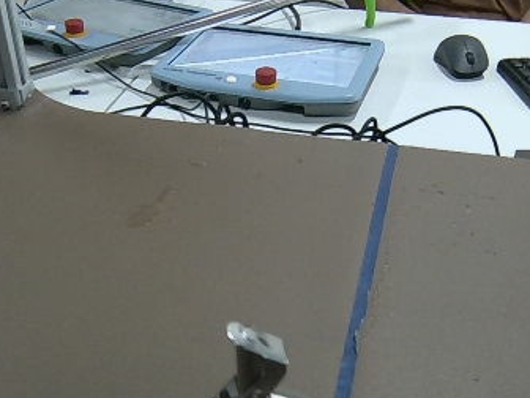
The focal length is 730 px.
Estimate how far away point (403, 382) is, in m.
0.459
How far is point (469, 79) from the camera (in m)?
1.063
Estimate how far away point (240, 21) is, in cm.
117.9
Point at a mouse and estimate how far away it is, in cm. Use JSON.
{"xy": [462, 57], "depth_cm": 106.8}
